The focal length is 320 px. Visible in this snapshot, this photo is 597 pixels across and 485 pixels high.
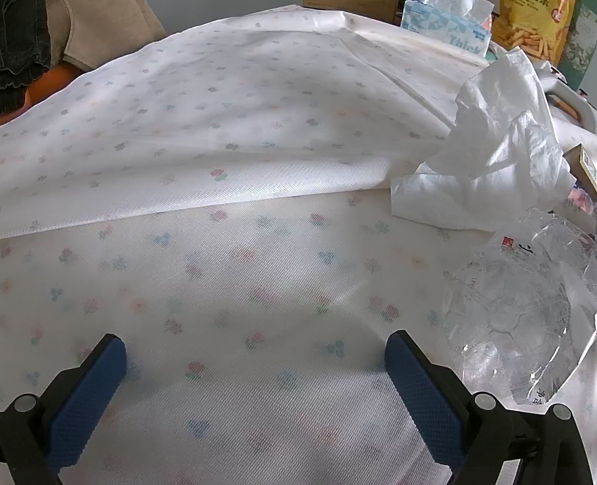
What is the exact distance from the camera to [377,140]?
198 mm

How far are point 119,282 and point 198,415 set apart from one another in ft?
0.219

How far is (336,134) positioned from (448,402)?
0.168 metres

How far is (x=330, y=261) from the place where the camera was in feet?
0.464

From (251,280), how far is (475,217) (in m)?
0.120

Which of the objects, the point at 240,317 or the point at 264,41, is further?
the point at 264,41

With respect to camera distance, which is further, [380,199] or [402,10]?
[402,10]

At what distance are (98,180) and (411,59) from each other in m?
0.348

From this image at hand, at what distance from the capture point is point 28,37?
275 mm

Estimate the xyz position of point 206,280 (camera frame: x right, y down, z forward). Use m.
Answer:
(-0.038, 0.016, 0.129)

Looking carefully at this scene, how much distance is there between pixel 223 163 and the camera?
0.150 metres

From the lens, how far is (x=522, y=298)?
108mm

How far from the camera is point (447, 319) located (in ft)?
0.421

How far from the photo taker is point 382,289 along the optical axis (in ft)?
0.444

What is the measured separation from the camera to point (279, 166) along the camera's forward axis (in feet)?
0.501

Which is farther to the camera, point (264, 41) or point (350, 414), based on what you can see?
point (264, 41)

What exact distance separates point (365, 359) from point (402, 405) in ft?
0.080

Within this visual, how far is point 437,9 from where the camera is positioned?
1.156 feet

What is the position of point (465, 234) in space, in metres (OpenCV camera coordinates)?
(0.093, -0.005, 0.161)

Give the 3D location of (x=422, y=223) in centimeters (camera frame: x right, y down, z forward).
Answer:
(6.6, -1.0, 16.1)

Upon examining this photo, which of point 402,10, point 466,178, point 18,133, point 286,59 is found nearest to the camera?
point 466,178

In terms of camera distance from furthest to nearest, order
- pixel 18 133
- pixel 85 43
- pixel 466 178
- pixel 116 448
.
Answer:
1. pixel 85 43
2. pixel 18 133
3. pixel 466 178
4. pixel 116 448

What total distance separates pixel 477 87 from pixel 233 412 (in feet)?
0.702
